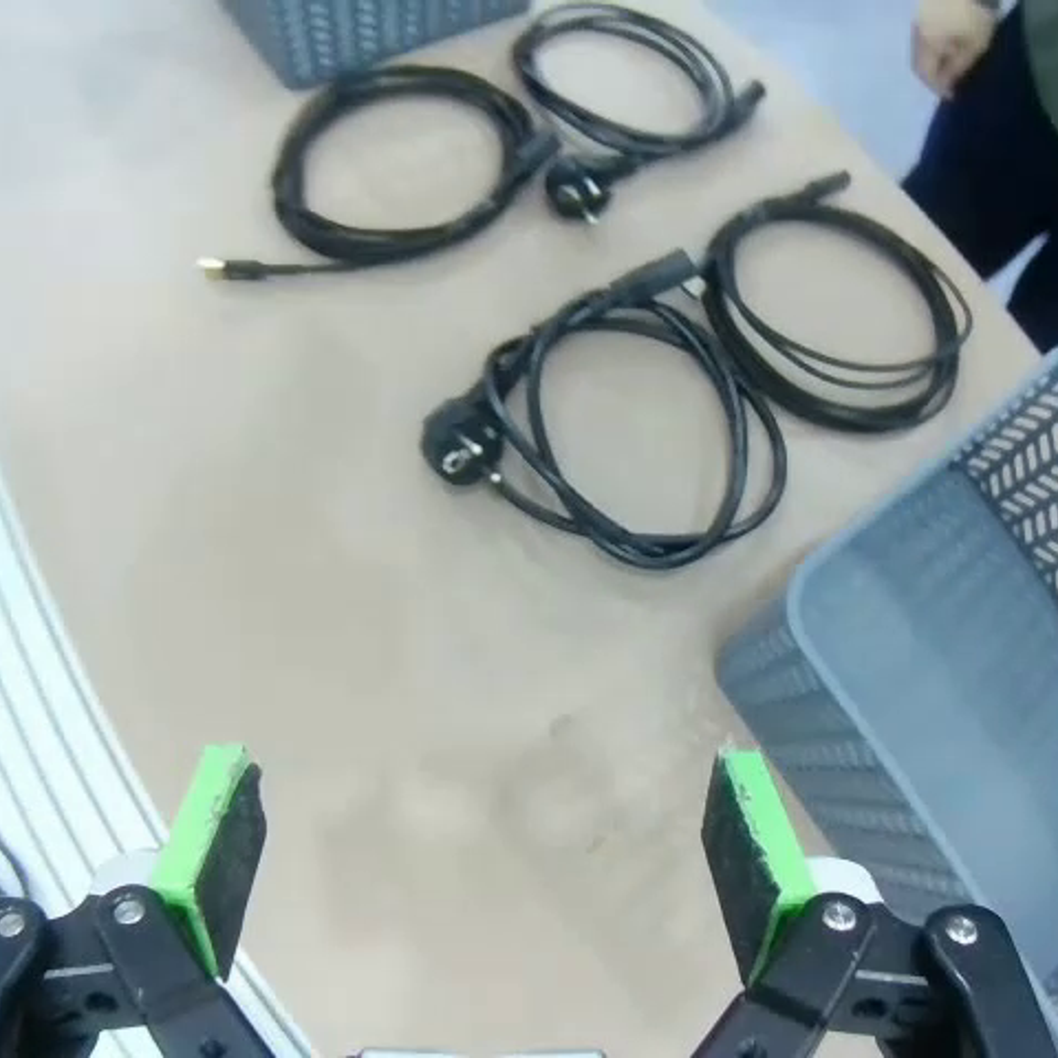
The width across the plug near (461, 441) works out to 38 millimetres.
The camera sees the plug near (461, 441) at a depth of 371 millimetres.
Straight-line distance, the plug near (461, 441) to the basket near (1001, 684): 322 millimetres.
